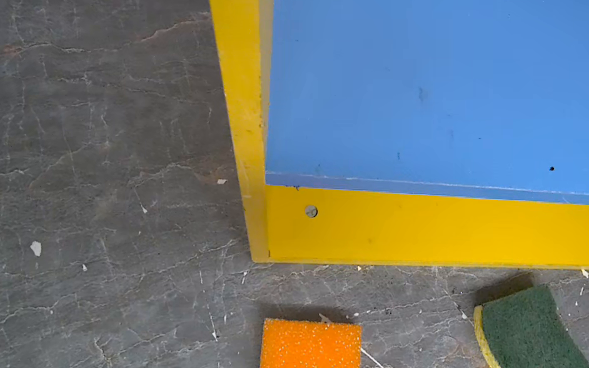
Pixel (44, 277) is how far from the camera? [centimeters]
roughly 32.0 cm

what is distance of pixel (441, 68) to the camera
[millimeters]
roughly 228 mm

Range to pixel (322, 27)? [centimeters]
roughly 23.5 cm

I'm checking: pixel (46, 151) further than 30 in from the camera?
no

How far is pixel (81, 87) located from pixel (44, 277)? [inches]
roughly 5.7 in

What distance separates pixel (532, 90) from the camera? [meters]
roughly 0.226 m

